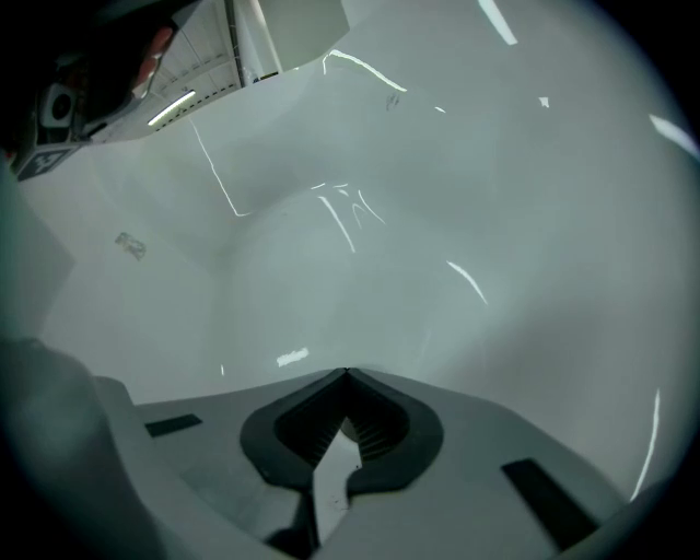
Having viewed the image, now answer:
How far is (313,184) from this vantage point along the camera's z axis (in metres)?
0.43

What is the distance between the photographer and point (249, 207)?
1.430 feet

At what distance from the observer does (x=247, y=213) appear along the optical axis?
435 millimetres

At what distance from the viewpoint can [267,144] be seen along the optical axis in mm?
396

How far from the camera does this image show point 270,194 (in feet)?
1.45

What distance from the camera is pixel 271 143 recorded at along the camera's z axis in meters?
0.40
